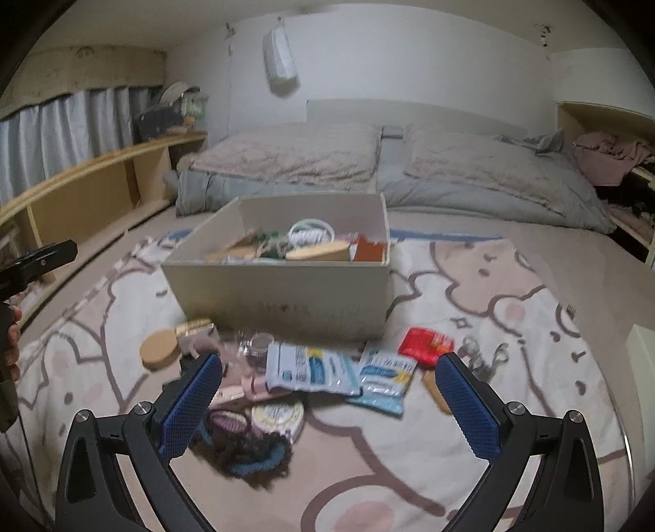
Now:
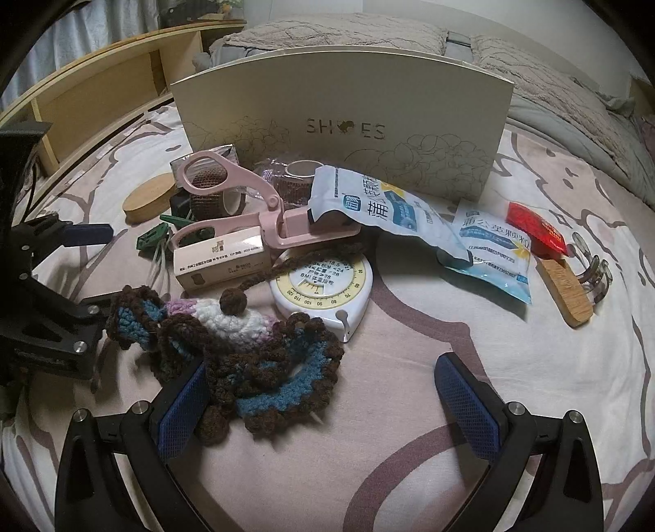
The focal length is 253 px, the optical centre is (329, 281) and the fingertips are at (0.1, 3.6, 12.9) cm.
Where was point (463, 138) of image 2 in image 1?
[359, 307]
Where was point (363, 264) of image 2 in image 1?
[298, 404]
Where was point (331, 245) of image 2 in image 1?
[280, 397]
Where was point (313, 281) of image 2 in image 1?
[273, 415]
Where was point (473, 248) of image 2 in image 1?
[365, 383]
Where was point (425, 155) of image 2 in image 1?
[337, 320]
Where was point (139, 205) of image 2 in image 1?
[154, 358]
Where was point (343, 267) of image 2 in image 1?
[288, 406]
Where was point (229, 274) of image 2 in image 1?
[228, 406]
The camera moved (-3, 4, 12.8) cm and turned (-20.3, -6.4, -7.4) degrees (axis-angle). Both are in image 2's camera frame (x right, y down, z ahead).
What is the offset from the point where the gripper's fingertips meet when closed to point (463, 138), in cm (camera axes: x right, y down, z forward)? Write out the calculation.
In image 1: (359, 307)
Lens distortion: too large to triangulate
Depth: about 14.5 cm
Right of the camera: about 9.8 cm
Down from the camera: about -10.5 cm
From the fingertips = (right, down, depth) - fingertips = (9.8, -10.5, 14.5) - (0.1, 3.6, 12.9) = (9.7, -14.1, 1.6) cm
Would closing now pinch that exact spot? no
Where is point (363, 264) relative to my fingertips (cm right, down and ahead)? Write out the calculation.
In image 1: (298, 404)
Lens distortion: too large to triangulate
Depth: about 12.7 cm
Right of the camera = (x - centre x) * depth / focal length = (363 - 329) * 12.7 / 253 = 1.7 cm
Down from the camera = (y - centre y) * depth / focal length = (264 - 281) * 12.7 / 253 = -0.9 cm
From the fingertips = (right, down, depth) - fingertips = (1.7, -0.9, 12.7) - (0.1, 3.6, 12.9) = (1.6, -4.5, -0.2) cm
Would closing now pinch that exact spot? no
